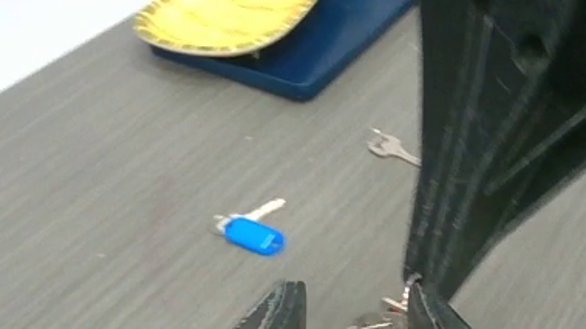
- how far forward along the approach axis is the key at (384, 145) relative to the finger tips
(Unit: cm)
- around 28.4 centimeters
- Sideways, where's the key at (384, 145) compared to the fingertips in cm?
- right 1.8 centimeters
